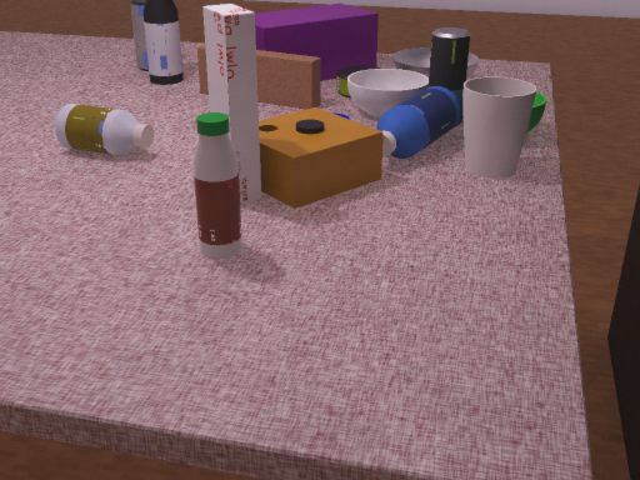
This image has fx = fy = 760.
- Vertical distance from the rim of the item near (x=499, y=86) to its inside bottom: 10.3 cm
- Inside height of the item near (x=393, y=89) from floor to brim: 4.7 cm
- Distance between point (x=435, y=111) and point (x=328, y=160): 20.9 cm
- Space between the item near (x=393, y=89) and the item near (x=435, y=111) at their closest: 1.9 cm
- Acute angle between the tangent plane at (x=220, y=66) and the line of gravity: 0 deg
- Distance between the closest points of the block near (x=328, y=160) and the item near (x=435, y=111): 1.3 cm
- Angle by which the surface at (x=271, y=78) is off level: 90 deg
